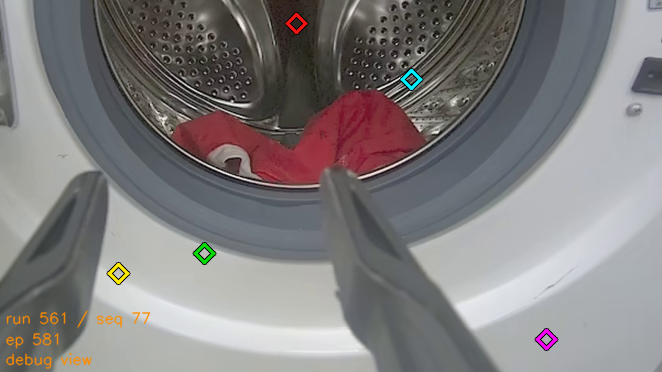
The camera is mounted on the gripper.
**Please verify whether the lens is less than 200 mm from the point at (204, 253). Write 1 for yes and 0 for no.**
0

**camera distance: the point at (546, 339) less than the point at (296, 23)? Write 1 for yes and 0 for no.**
1

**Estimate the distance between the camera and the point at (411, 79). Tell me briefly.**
About 780 mm.

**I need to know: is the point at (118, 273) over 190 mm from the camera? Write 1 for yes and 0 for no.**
1

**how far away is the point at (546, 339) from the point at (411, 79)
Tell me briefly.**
About 423 mm.

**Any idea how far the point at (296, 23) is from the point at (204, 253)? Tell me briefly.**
About 406 mm apart.

